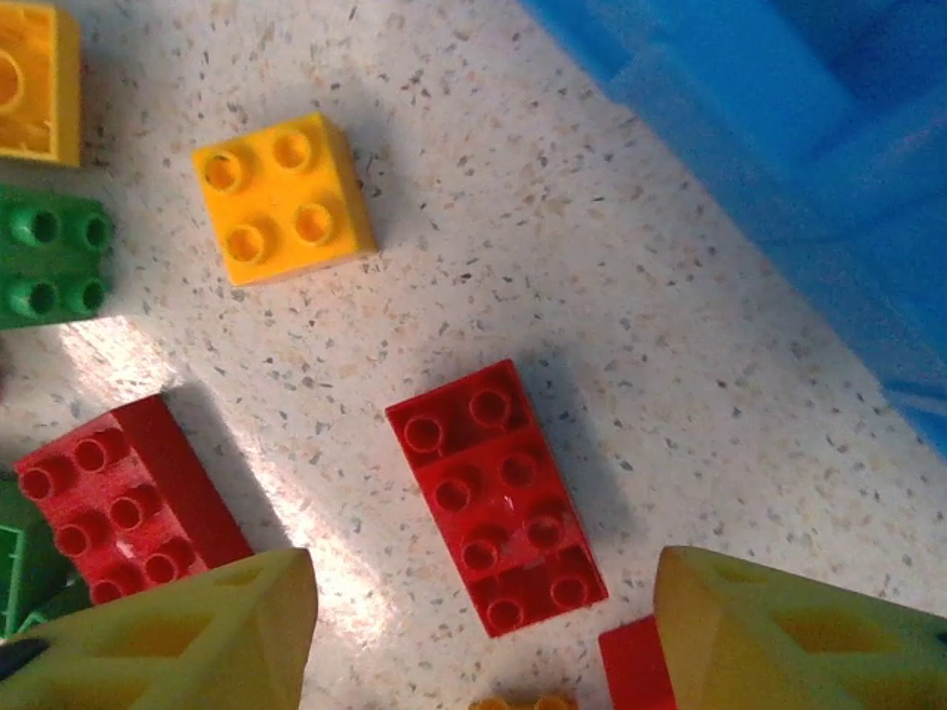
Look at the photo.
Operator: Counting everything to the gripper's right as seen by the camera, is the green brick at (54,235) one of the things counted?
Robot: no
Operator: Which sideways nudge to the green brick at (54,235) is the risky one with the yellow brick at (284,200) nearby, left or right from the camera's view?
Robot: right
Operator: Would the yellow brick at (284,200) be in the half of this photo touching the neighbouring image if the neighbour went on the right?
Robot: no
